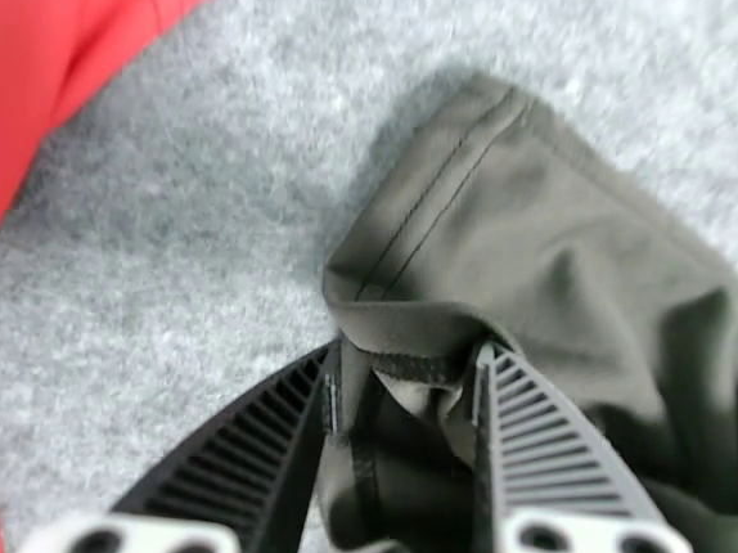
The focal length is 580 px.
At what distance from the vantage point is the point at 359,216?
0.151 metres

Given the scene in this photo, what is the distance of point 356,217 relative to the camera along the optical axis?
151mm

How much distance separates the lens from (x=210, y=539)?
7.2 cm

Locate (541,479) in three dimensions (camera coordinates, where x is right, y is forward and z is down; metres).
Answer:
(0.025, 0.086, 0.029)

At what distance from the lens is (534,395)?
104 millimetres

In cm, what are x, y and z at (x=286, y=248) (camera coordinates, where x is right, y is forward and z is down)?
(-2.2, 15.1, -0.7)

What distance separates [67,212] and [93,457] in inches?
2.55

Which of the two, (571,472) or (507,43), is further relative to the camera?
(507,43)

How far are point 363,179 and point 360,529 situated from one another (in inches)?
3.64

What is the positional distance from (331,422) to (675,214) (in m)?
0.111

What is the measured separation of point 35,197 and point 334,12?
8.6 cm

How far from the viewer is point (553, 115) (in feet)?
0.504

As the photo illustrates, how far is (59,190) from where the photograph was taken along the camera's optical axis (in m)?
0.143

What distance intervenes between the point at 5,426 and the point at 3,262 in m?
0.043

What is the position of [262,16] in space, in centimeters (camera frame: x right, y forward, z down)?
(-2.6, 13.9, -6.3)

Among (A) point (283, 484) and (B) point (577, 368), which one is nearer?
(A) point (283, 484)

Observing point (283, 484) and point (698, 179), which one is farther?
point (698, 179)

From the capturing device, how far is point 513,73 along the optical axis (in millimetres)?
151

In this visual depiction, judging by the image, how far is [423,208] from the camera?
149 mm

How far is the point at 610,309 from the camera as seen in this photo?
0.160 m

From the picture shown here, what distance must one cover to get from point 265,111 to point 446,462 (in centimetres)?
10.4
